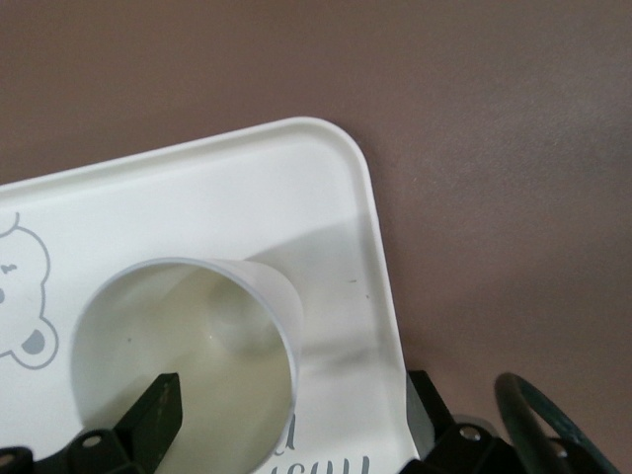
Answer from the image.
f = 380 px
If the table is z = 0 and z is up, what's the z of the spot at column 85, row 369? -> Relative to the table, the height of the spot at column 85, row 369 is 8.2 cm.
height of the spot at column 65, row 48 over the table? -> Measured up from the table, the spot at column 65, row 48 is at 0.0 cm.
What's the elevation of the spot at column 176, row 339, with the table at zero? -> Relative to the table, the height of the spot at column 176, row 339 is 3.2 cm.
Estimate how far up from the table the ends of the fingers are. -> The fingertips are 4.0 cm off the table.
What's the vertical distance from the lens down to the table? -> The camera is 19.9 cm above the table.
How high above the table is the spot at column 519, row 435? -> Relative to the table, the height of the spot at column 519, row 435 is 9.7 cm.
